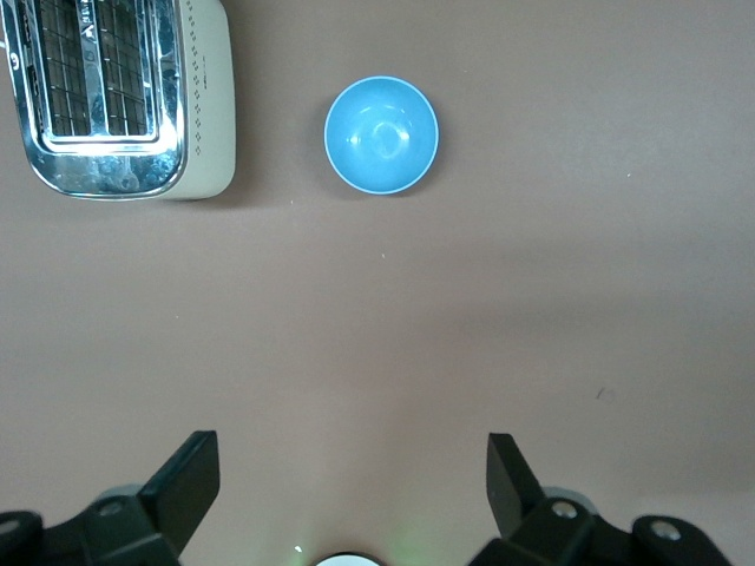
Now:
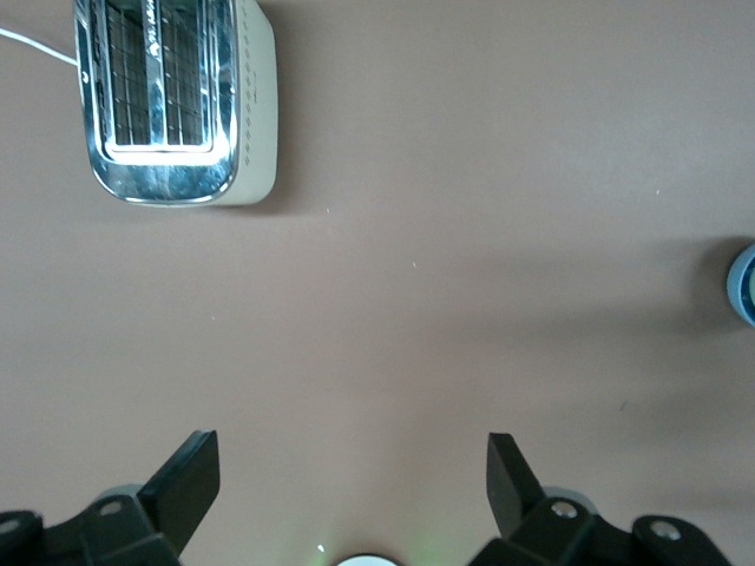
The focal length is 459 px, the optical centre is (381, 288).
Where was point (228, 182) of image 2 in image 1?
[177, 173]
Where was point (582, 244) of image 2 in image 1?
[554, 230]
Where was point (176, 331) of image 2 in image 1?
[139, 332]
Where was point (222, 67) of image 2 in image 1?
[165, 51]
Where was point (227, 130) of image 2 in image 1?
[173, 118]
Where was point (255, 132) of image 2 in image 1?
[206, 120]
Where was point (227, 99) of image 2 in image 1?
[171, 85]
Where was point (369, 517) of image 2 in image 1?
[347, 515]
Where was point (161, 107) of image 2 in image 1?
[100, 95]
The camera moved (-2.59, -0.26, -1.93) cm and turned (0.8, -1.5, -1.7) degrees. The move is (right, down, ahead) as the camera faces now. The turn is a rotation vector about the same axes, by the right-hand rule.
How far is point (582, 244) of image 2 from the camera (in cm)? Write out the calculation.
In image 1: (554, 230)
Lens distortion: small
Corrected for the turn = (554, 230) rotated by (-0.8, 1.5, 1.7) degrees = (569, 241)
Disparity in x = 569 − 582 = -13 px
Pixels from centre = 569 − 381 = 188 px
Depth = (focal length × move right − pixels from centre × move ahead) ÷ disparity = (459 × (-2.59) − 188 × (-1.93)) ÷ (-13) = (-1188.81 − (-362.84)) ÷ (-13) = -825.97 ÷ (-13) = 63.5 cm
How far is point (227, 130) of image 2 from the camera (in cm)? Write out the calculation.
In image 1: (173, 118)
Lens distortion: small
Corrected for the turn = (173, 118) rotated by (-0.8, 1.5, 1.7) degrees = (193, 121)
Disparity in x = 193 − 227 = -34 px
Pixels from centre = 193 − 381 = -188 px
Depth = (focal length × move right − pixels from centre × move ahead) ÷ disparity = (459 × (-2.59) − (-188) × (-1.93)) ÷ (-34) = (-1188.81 − 362.84) ÷ (-34) = -1551.65 ÷ (-34) = 45.6 cm
